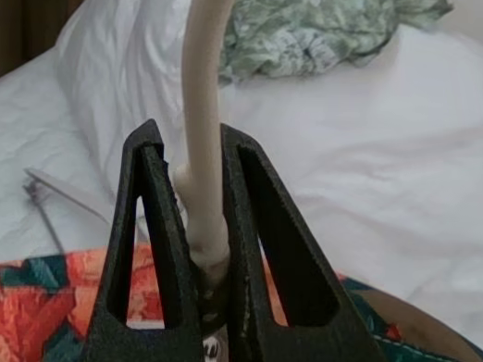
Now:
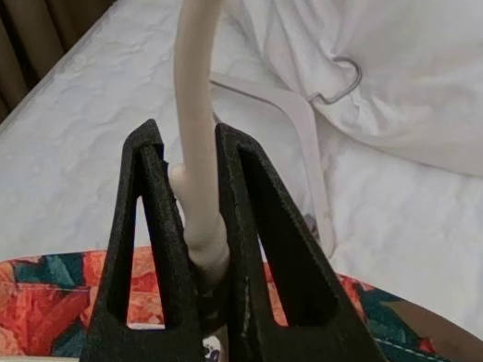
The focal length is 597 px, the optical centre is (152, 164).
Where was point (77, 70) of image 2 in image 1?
out of view
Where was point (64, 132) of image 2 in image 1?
out of view
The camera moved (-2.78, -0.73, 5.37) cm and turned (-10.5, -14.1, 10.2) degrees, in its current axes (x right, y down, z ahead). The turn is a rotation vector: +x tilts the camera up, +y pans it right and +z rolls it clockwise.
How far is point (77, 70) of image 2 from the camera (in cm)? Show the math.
Same point in image 1: out of view, so can't triangulate
Depth by eye ≈ 119.1 cm
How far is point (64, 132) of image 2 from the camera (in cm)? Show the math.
Same point in image 1: out of view, so can't triangulate
Depth by eye ≈ 110.3 cm
